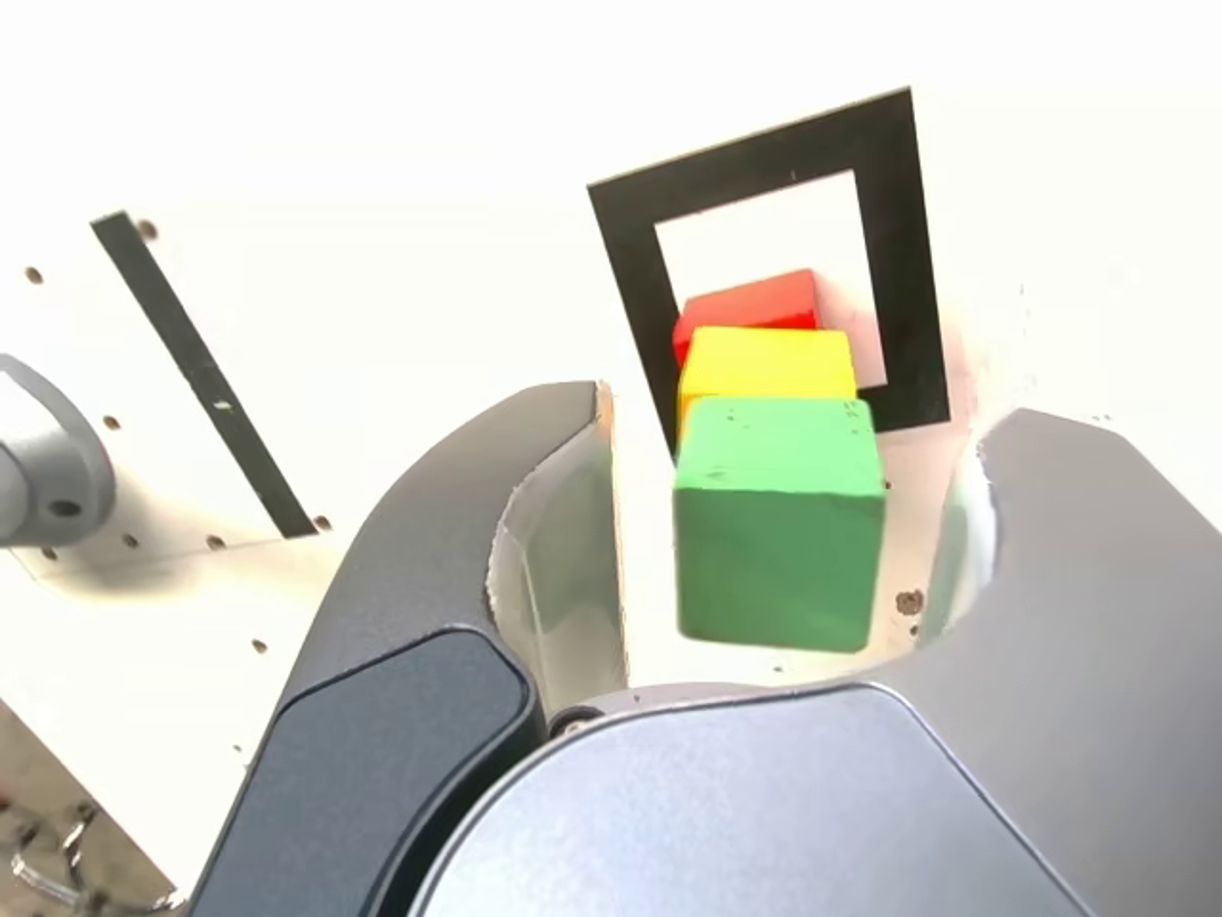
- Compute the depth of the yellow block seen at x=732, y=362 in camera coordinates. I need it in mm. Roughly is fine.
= 191
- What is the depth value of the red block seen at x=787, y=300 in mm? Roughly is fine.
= 219
